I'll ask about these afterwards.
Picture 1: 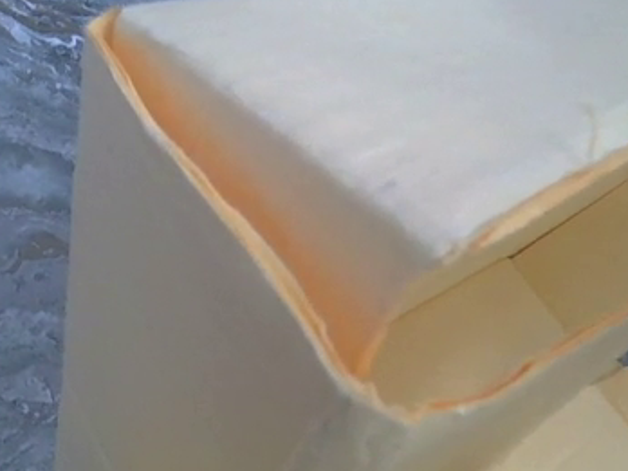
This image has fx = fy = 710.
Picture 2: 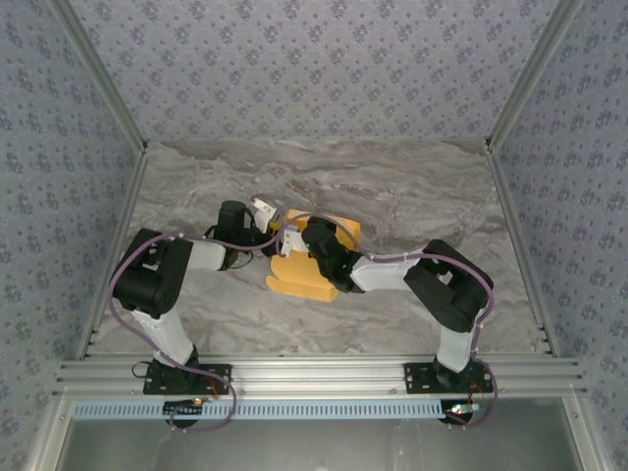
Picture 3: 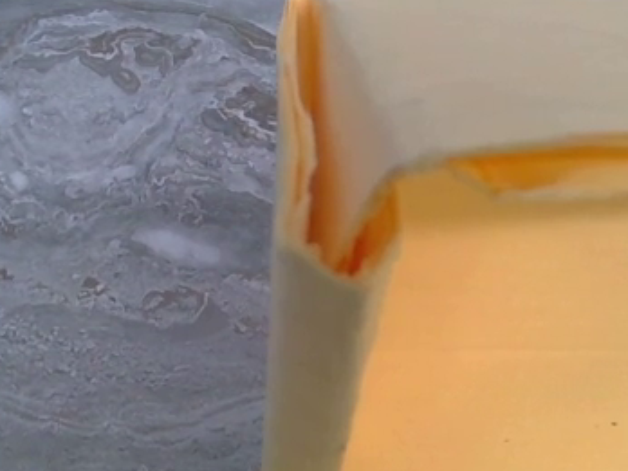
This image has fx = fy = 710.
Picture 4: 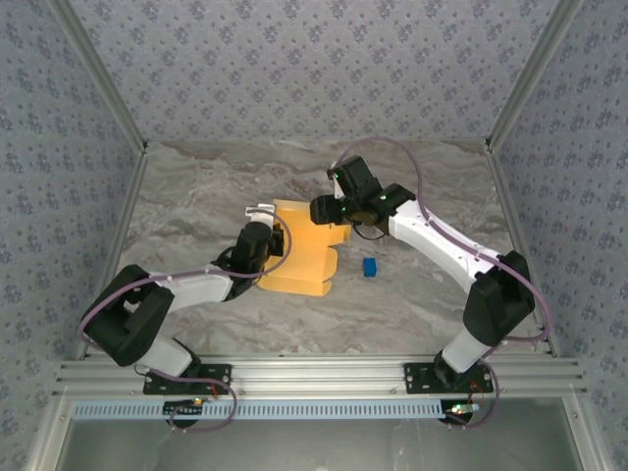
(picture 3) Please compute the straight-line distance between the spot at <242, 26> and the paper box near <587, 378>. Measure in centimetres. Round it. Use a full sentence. The direct distance between the spot at <242, 26> and the paper box near <587, 378> works out to 29 cm.
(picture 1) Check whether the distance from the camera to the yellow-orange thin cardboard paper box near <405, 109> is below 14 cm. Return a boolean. true
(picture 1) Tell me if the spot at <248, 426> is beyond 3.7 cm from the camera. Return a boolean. true
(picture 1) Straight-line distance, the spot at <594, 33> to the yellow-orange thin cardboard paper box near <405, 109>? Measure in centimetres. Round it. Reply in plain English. Straight-line distance, the spot at <594, 33> to the yellow-orange thin cardboard paper box near <405, 109>: 3 cm.
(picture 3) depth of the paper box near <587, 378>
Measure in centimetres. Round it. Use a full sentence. The scene depth at the paper box near <587, 378> is 11 cm.
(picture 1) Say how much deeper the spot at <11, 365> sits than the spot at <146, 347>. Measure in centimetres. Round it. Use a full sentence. From the camera, the spot at <11, 365> is more distant than the spot at <146, 347> by 7 cm.
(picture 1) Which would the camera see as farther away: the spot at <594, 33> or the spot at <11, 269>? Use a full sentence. From the camera's viewpoint, the farther of the spot at <594, 33> and the spot at <11, 269> is the spot at <11, 269>.
